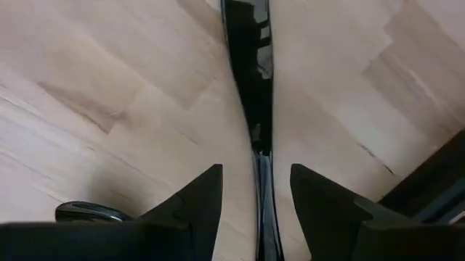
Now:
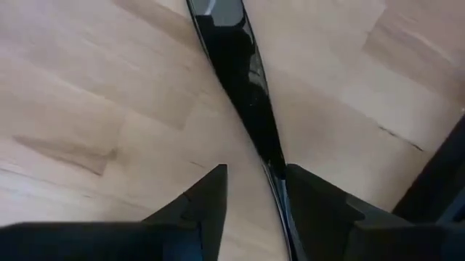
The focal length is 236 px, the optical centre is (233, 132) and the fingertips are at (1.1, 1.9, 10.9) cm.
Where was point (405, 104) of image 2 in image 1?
[388, 130]
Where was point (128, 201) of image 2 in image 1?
[127, 161]
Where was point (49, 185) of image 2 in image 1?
[58, 130]
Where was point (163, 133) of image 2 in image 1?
[171, 108]
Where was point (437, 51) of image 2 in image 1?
[424, 89]
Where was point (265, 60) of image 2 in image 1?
[276, 61]
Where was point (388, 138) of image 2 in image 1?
[366, 157]
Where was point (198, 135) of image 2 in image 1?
[202, 117]
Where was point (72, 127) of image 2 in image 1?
[90, 84]
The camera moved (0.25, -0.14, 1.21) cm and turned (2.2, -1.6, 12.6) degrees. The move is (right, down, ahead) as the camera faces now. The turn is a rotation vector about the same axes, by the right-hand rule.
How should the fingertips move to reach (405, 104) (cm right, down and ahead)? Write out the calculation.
Same point in image 1: (388, 130)
Lens distortion: small, but the shift is too small to rely on once the turn is undone
Estimated depth ≈ 11.3 cm
Right of the camera = (x - centre x) · depth / focal length = (405 - 233) · 11.3 / 236 = 8.2 cm
Down from the camera = (y - centre y) · depth / focal length = (104 - 132) · 11.3 / 236 = -1.3 cm
Offset = (right, down, depth) - fingertips = (8.2, -1.3, 11.3) - (1.1, 1.9, 10.9) = (7.1, -3.2, 0.4) cm
Between the fingers? no
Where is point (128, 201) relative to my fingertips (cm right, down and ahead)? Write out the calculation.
Same point in image 1: (127, 161)
Lens distortion: small
With the camera's turn undone = (127, 161) rotated by (-2.2, 1.6, -12.6) degrees = (144, 191)
Shift in x = 144 - 128 = 16 px
Pixels from centre = 144 - 233 = -89 px
Depth = (focal length · move right - pixels from centre · move ahead) / shift = (236 · 0.25 - (-89) · 1.21) / 16 = (59 - (-107.69)) / 16 = 166.69 / 16 = 10.4 cm
Right of the camera = (x - centre x) · depth / focal length = (128 - 233) · 10.4 / 236 = -4.6 cm
Down from the camera = (y - centre y) · depth / focal length = (201 - 132) · 10.4 / 236 = 3.0 cm
Offset = (right, down, depth) - fingertips = (-4.6, 3.0, 10.4) - (1.1, 1.9, 10.9) = (-5.7, 1.1, -0.5) cm
Between the fingers? no
